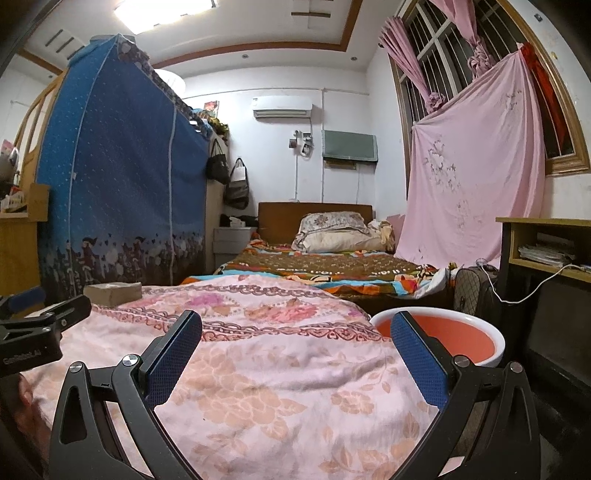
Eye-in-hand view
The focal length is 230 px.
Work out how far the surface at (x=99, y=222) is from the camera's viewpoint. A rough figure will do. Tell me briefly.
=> 0.7 metres from the camera.
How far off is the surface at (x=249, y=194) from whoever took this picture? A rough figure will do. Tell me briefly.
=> Roughly 2.8 metres from the viewpoint.
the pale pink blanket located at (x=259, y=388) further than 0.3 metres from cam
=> no
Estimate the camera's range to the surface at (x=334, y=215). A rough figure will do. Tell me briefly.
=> 2.4 metres, roughly.
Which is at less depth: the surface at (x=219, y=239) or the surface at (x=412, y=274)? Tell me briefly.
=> The surface at (x=412, y=274), by the look of it.
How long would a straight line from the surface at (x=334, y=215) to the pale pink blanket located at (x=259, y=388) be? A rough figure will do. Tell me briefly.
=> Estimated: 2.3 metres.
